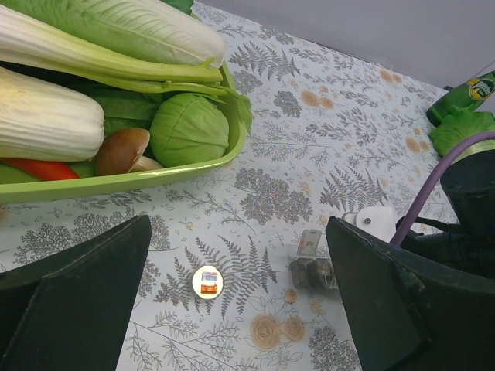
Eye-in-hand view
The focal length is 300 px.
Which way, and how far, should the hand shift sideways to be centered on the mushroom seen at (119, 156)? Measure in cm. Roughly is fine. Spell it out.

thirteen centimetres left

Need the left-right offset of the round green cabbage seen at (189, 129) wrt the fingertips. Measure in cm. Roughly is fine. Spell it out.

six centimetres left

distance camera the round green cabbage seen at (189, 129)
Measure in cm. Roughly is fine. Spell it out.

thirty-four centimetres

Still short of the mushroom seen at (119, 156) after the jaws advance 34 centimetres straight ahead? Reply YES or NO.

NO

